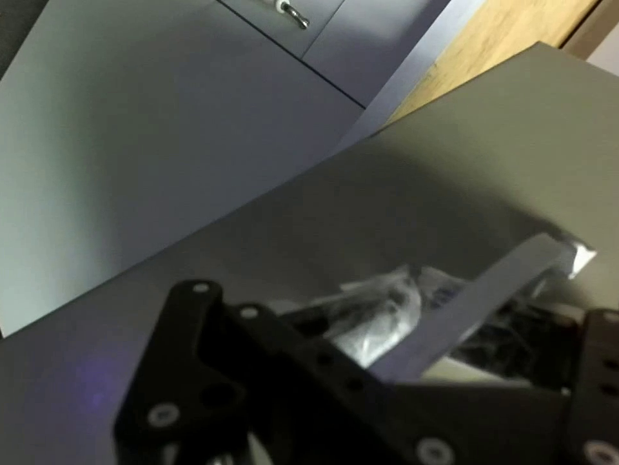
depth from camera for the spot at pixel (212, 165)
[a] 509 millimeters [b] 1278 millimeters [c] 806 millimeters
a
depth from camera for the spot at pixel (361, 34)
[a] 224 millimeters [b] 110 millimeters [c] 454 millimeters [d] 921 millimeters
c
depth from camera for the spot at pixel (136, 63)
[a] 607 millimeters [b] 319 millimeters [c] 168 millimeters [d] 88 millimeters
a
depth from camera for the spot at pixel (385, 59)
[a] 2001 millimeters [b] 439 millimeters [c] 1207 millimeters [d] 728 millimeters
b
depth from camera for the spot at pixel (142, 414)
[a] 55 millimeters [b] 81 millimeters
b
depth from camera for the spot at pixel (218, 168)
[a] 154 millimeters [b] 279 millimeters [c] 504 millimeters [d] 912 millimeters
c
